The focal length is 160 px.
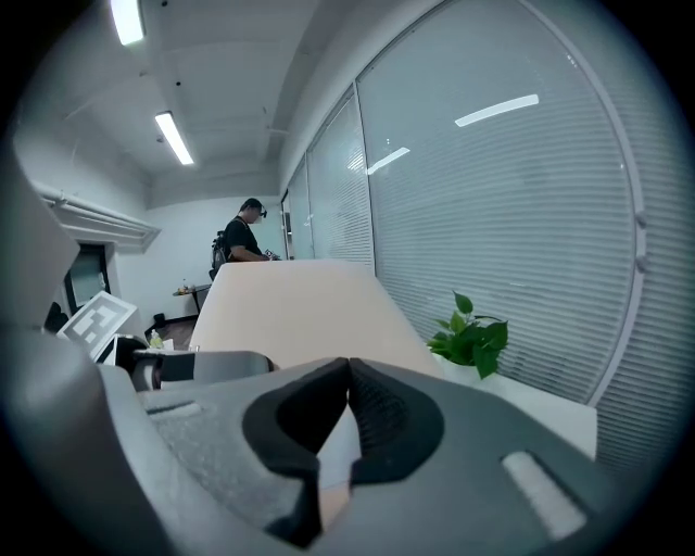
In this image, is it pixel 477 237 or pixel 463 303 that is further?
pixel 477 237

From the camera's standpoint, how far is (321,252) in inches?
65.42

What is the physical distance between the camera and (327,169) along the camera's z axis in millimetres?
1309

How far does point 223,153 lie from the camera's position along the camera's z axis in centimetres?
252.9

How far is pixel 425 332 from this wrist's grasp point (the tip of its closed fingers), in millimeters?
752

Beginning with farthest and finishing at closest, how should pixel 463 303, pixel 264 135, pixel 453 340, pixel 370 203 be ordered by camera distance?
1. pixel 264 135
2. pixel 370 203
3. pixel 463 303
4. pixel 453 340

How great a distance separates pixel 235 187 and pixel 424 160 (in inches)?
155.91

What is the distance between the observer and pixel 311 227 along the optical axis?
6.024 ft

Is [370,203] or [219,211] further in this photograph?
[219,211]

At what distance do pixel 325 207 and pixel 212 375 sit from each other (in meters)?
1.554

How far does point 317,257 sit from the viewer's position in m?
1.785

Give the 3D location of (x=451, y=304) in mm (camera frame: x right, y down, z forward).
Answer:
(411, 111, 591)

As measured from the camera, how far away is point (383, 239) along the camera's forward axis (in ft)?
2.874

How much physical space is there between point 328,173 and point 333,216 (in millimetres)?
414

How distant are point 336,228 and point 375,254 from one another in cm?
53.2

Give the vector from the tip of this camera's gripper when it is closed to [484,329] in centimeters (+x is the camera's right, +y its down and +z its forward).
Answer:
(29.6, 5.9, 17.4)

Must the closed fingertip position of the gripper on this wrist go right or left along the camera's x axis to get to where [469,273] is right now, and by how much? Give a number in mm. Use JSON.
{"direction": "right", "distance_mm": 441}

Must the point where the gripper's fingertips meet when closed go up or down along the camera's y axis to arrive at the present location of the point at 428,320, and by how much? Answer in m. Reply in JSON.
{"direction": "down", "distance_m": 0.149}

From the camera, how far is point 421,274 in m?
0.698

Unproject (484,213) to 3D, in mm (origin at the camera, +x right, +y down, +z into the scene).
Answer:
(448, -211, 428)

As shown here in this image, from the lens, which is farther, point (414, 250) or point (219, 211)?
point (219, 211)

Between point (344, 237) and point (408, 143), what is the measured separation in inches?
29.94

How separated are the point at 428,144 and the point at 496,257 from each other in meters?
0.523

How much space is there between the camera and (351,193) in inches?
41.89

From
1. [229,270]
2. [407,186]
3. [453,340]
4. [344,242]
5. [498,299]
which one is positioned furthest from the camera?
[344,242]

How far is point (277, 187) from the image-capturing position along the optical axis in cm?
337.5

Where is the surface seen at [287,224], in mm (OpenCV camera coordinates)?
(-1418, -1214, 3521)
